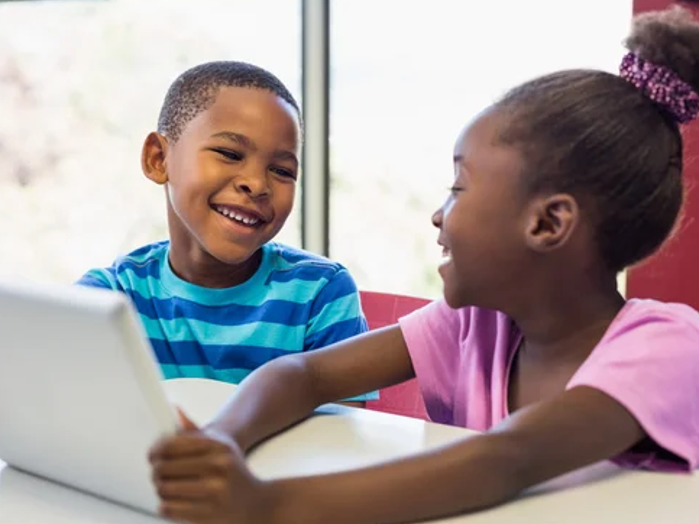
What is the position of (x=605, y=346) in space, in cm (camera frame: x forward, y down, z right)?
(91, 8, 25)

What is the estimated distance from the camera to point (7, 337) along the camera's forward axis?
2.24ft

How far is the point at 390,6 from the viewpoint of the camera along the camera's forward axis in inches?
102

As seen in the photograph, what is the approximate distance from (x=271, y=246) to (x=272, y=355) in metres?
0.19

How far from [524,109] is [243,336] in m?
0.59

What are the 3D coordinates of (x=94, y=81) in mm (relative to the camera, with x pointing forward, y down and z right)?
(3057, -591, -835)

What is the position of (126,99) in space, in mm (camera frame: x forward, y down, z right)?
(2969, -518, -709)

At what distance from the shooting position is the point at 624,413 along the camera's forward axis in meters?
0.81

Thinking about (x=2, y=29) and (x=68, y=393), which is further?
(x=2, y=29)

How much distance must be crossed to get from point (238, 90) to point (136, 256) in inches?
12.6

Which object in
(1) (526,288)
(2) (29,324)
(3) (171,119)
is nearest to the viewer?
(2) (29,324)

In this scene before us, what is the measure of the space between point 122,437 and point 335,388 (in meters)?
0.39

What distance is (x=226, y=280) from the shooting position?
1406mm

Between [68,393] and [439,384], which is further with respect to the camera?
[439,384]

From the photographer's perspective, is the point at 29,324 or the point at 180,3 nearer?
the point at 29,324

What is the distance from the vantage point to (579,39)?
93.0 inches

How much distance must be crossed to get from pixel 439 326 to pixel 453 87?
154cm

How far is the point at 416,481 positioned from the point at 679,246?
1397 mm

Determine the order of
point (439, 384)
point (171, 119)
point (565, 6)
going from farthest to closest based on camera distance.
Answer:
1. point (565, 6)
2. point (171, 119)
3. point (439, 384)

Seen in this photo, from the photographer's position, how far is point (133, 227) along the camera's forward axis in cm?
309

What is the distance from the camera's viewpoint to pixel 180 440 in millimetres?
631

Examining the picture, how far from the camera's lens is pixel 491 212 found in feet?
3.08

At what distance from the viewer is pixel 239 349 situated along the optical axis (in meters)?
1.36
